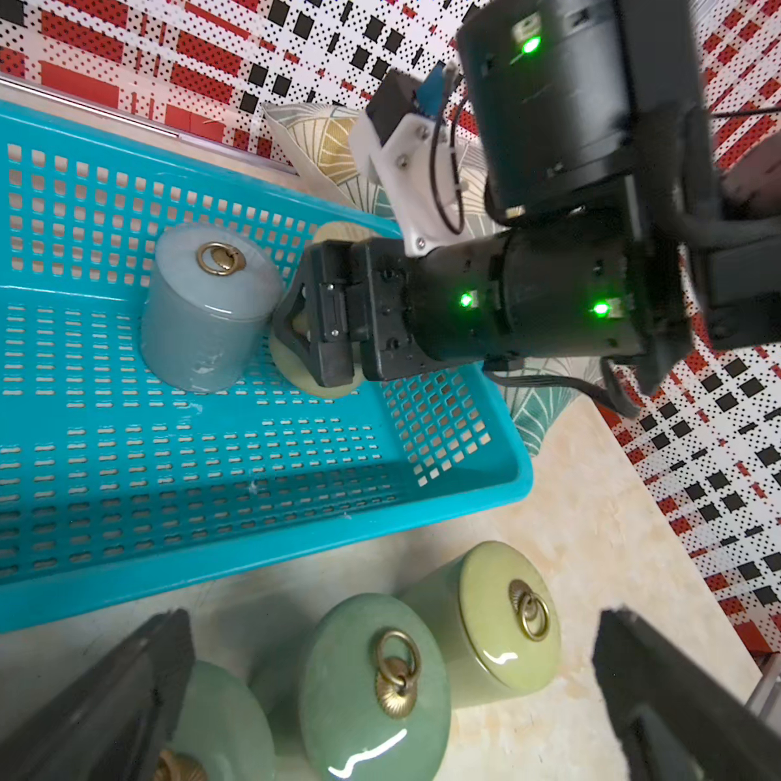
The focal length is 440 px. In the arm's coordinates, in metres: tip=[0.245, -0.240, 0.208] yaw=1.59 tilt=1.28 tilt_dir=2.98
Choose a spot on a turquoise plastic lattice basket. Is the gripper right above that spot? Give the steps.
Turquoise plastic lattice basket: pixel (98, 596)
Where the gripper would land: (233, 718)
Offset right in the image: about -0.059 m
Offset up in the image: about 0.024 m
Image right, in the arm's axes = (cos(yaw), sin(yaw)) = (cos(1.59), sin(1.59)) = (-0.019, 1.000)
Image up, in the arm's axes = (-sin(yaw), cos(yaw)) = (-1.000, -0.019)
Move = offset right * image right + offset up * image up = -0.059 * (-0.019, 1.000) + 0.024 * (-1.000, -0.019) = (-0.023, -0.059) m
Target = tip + move = (0.245, -0.240) + (-0.023, -0.059) = (0.222, -0.299) m
Distance to move = sqrt((-0.023)^2 + (-0.059)^2) = 0.063 m
Lined up (within 0.02 m)? 0.063 >= 0.02, so no
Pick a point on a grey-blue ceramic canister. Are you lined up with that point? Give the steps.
Grey-blue ceramic canister: pixel (199, 319)
Where the gripper would land: (233, 718)
Offset right in the image: about -0.066 m
Offset up in the image: about 0.185 m
Image right, in the arm's axes = (cos(yaw), sin(yaw)) = (cos(1.59), sin(1.59)) = (-0.019, 1.000)
Image up, in the arm's axes = (-sin(yaw), cos(yaw)) = (-1.000, -0.019)
Move = offset right * image right + offset up * image up = -0.066 * (-0.019, 1.000) + 0.185 * (-1.000, -0.019) = (-0.184, -0.070) m
Target = tip + move = (0.245, -0.240) + (-0.184, -0.070) = (0.061, -0.310) m
Distance to move = sqrt((-0.184)^2 + (-0.070)^2) = 0.197 m
Lined up (within 0.02 m)? 0.197 >= 0.02, so no
